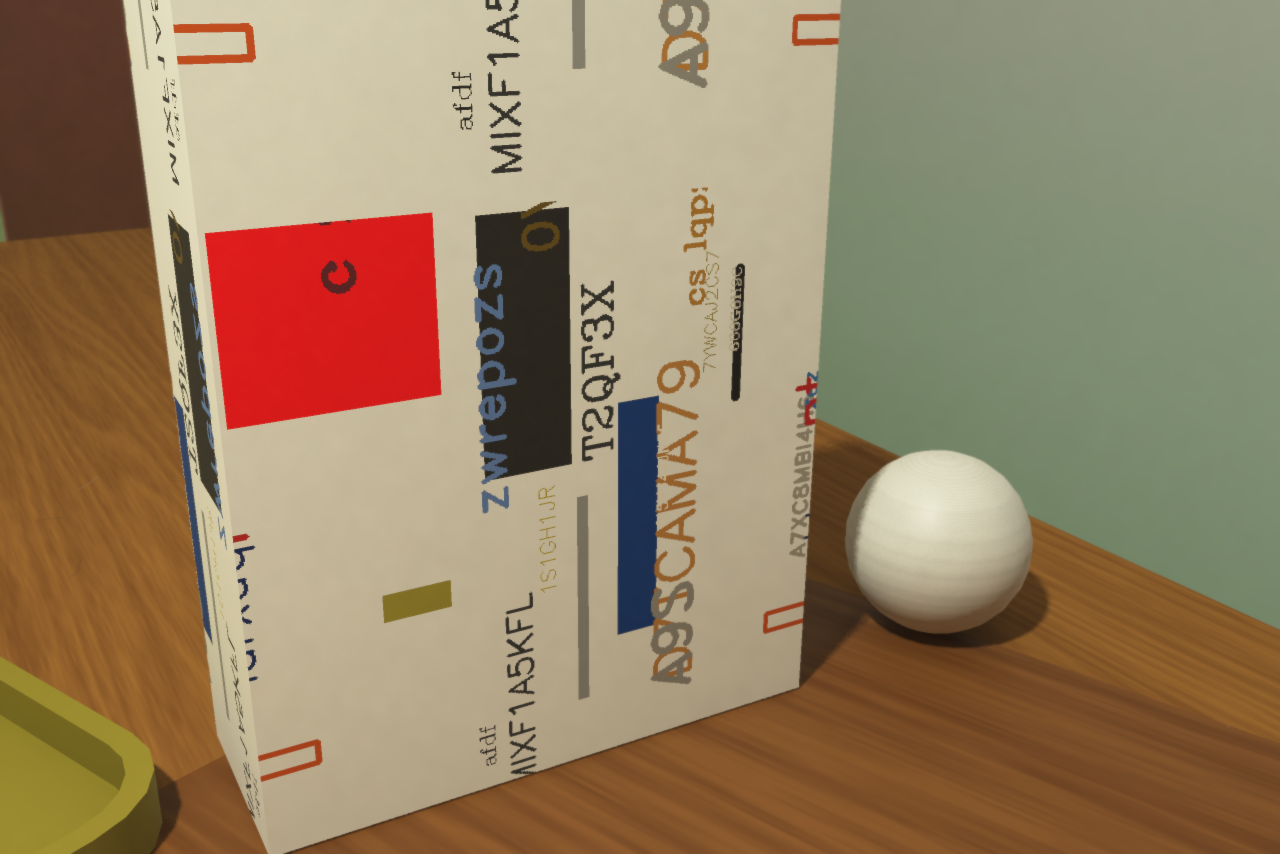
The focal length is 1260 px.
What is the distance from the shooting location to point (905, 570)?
369 mm

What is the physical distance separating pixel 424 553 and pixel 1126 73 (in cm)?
54.4

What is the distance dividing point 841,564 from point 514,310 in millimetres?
202

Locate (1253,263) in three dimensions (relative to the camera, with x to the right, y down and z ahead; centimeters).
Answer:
(31.0, -8.3, 63.5)

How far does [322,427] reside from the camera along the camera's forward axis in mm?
266

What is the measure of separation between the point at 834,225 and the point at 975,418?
180 millimetres

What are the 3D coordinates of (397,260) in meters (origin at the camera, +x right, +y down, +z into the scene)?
(-0.051, -0.035, 0.263)

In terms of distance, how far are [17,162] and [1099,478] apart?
269.5 cm

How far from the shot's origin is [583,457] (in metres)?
0.30

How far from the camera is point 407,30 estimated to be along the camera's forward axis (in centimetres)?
24.9

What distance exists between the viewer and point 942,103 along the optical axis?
79.1 cm

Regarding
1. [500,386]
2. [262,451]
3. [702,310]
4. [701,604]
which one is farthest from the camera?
[701,604]

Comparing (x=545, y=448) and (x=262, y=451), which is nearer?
(x=262, y=451)

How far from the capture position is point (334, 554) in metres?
0.28

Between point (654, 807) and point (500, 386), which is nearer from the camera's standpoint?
point (500, 386)

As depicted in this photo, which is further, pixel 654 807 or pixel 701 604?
pixel 701 604

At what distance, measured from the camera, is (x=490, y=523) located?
0.965 ft

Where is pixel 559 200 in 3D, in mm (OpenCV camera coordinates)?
(-18, -50, 277)

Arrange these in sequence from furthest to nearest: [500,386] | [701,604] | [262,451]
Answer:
[701,604] > [500,386] > [262,451]

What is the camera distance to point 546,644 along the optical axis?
0.31 metres

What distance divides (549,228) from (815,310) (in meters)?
0.08

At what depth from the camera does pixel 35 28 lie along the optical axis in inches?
107.12

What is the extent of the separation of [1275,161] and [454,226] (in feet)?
1.65
